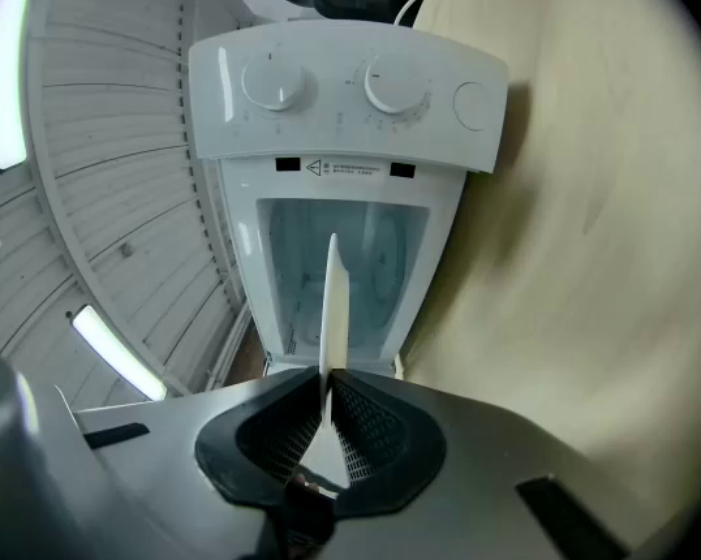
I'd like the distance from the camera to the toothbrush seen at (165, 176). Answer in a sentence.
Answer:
The camera can't see the toothbrush from here.
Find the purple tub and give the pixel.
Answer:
This image doesn't seem to have a purple tub in it.
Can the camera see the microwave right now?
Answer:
Yes
